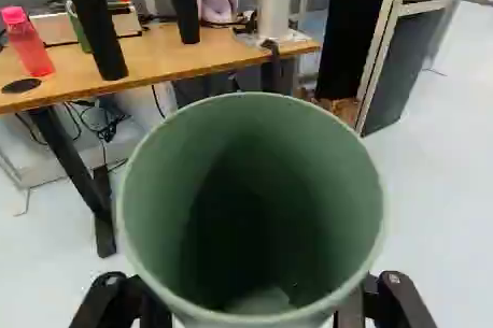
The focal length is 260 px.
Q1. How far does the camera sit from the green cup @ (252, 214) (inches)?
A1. 6.4

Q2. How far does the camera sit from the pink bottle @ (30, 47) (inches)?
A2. 26.1

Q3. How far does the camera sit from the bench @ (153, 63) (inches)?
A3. 31.3

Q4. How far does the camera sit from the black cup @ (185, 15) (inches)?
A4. 34.7

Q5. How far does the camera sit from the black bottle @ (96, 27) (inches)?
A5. 23.9

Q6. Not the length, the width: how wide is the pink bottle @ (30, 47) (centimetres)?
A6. 6.9

